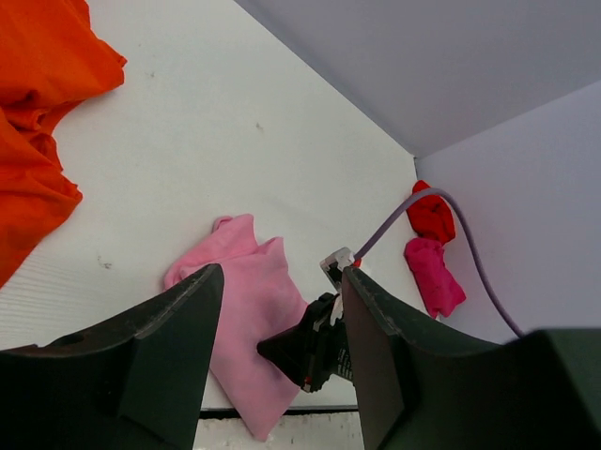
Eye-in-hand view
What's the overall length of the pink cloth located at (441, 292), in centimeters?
20.2 centimeters
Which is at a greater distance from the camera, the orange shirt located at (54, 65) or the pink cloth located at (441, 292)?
The pink cloth
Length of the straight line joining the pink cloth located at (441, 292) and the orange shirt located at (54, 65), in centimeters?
84.2 centimeters
